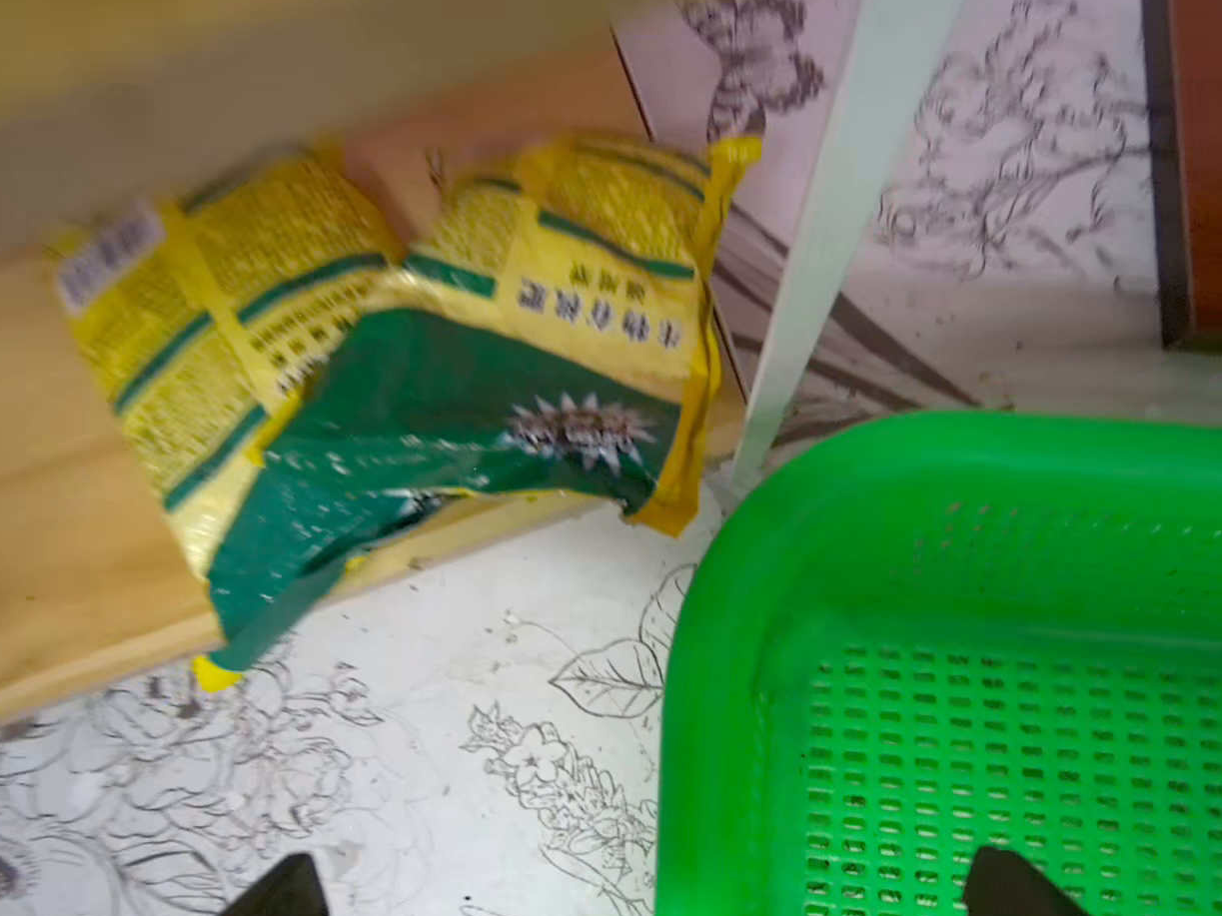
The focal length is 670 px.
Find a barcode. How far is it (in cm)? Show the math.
Position in the image: (129, 237)
Edges: (60, 297), (155, 214)
Size in pixels = √((155 − 60)² + (297 − 214)²) = 126 px
Physical size ≈ 3.9 cm
Depth = focal length × physical size ÷ size in pixels = 670 × 3.9 ÷ 126 = 20.7 cm
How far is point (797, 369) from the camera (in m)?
0.15
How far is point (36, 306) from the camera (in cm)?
23.9
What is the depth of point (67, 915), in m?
0.24
